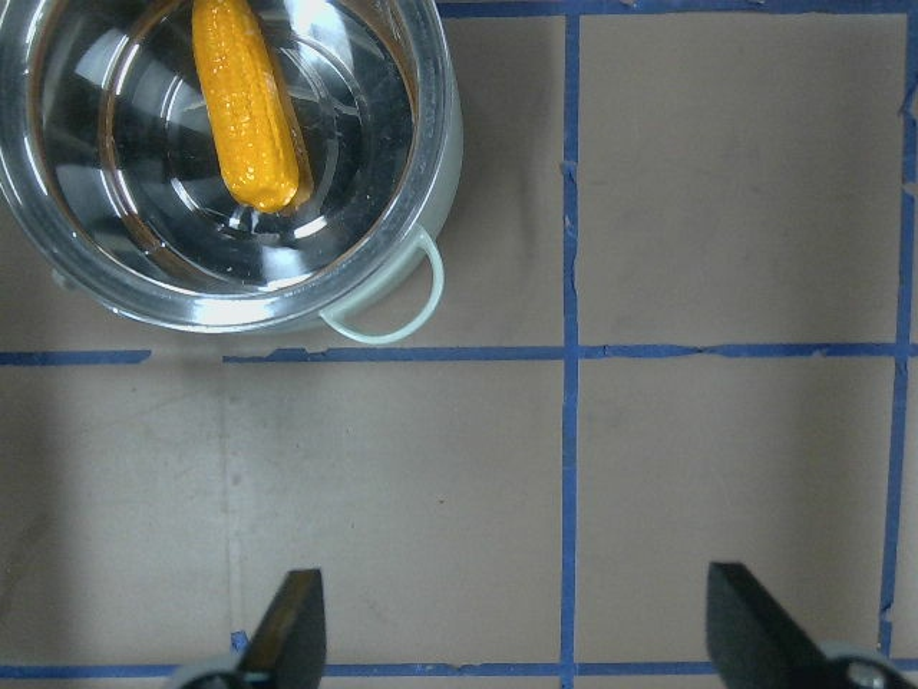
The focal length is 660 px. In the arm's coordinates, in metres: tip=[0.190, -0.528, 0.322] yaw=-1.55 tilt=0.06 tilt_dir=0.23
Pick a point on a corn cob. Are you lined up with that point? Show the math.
Corn cob: at (266, 172)
Going straight down, the gripper lands at: (486, 412)
Offset right in the image ≈ -0.126 m
Offset up in the image ≈ 0.152 m
Image right, in the arm's axes = (cos(yaw), sin(yaw)) = (cos(-1.55), sin(-1.55)) = (0.021, -1.000)
Image up, in the arm's axes = (-sin(yaw), cos(yaw)) = (1.000, 0.021)
Move = offset right × image right + offset up × image up = -0.126 × (0.021, -1.000) + 0.152 × (1.000, 0.021) = (0.149, 0.129) m
Target = tip + move = (0.190, -0.528) + (0.149, 0.129) = (0.339, -0.399) m
Distance to move = √(0.149² + 0.129²) = 0.197 m
Lined up (within 0.02 m)? 0.197 ≥ 0.02, so no
